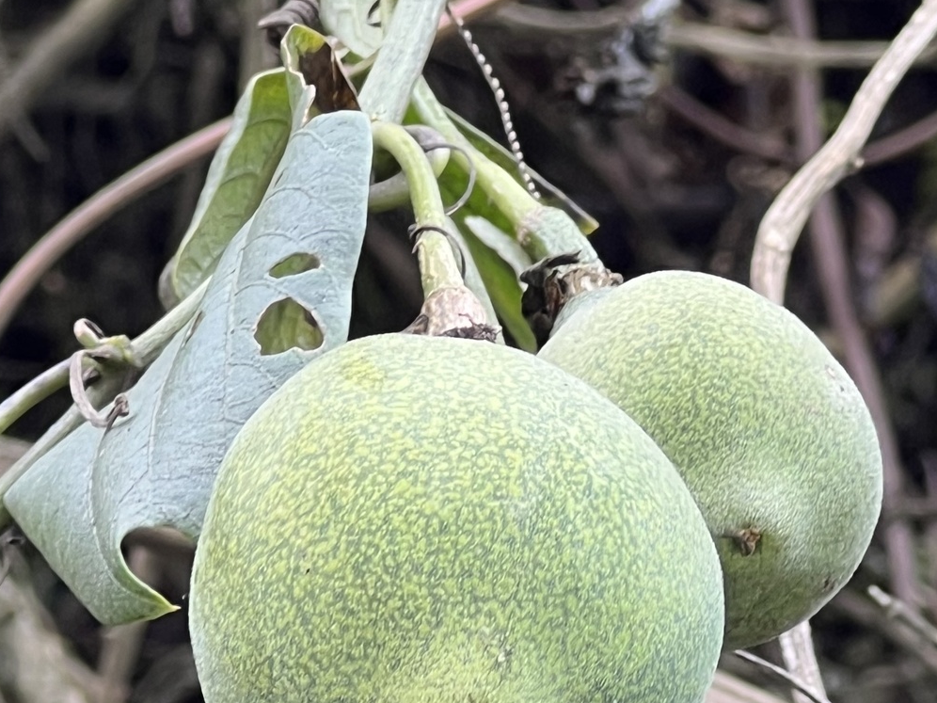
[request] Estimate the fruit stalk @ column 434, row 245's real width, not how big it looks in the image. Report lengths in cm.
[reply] It measures about 0.5 centimeters.
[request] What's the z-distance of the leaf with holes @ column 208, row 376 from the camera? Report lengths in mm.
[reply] Roughly 371 millimeters from the viewpoint.
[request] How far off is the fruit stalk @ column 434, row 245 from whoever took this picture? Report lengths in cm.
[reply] 38.5 centimeters, roughly.
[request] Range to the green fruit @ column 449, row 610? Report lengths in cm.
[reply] I'd estimate 33.3 centimeters.
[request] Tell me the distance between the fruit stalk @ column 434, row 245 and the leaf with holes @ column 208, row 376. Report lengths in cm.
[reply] Around 3.5 centimeters, point to point.
